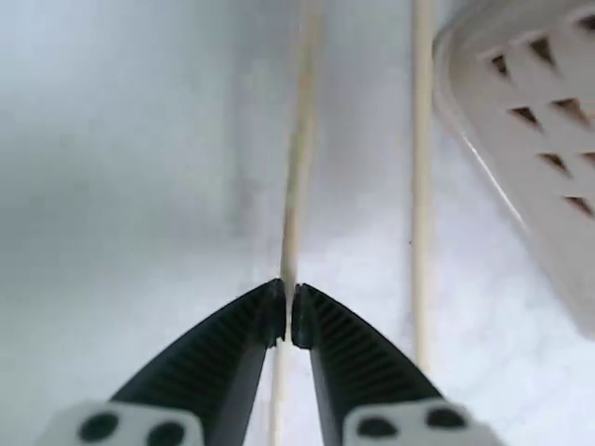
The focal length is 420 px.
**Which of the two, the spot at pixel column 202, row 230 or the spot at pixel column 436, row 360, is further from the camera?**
spot at pixel column 436, row 360

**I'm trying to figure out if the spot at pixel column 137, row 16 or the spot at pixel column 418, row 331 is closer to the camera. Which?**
spot at pixel column 137, row 16

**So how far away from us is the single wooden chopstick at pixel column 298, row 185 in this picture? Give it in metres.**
0.157

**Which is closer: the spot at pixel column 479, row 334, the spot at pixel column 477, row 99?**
spot at pixel column 477, row 99

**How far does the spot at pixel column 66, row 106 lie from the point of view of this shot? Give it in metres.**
0.140

